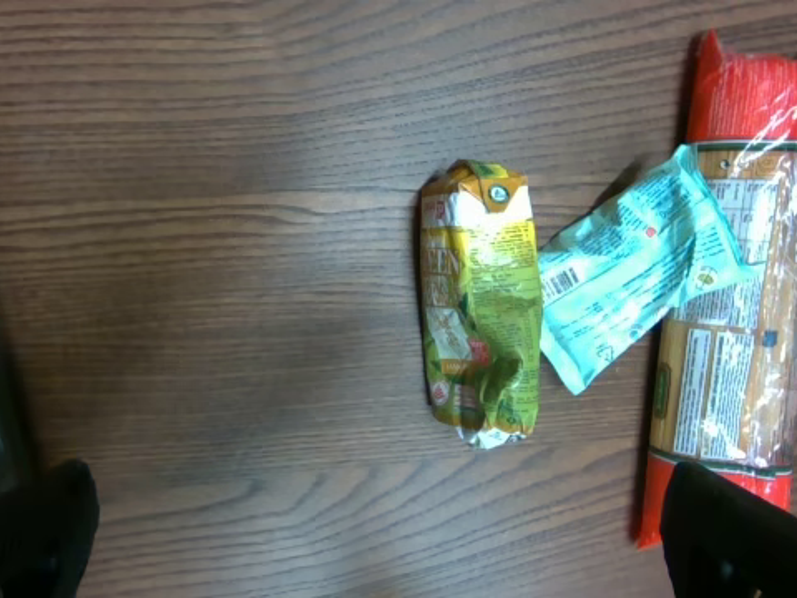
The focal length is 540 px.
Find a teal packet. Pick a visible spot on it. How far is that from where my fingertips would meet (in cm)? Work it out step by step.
Where the fingertips would meet: at (366, 491), depth ≈ 9.5 cm
Teal packet: at (646, 254), depth ≈ 29.1 cm
Ahead = object depth − fingertip depth = 29.1 − 9.5 = 19.6 cm
Right of the fingertips ≈ 15.0 cm
Down from the fingertips ≈ -5.9 cm
Straight-line distance = √(ahead² + right² + down²) = √(19.6² + 15.0² + (-5.9)²) = 25.4 cm
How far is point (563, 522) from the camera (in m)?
0.344
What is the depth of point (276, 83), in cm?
28.5
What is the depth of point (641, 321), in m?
0.295
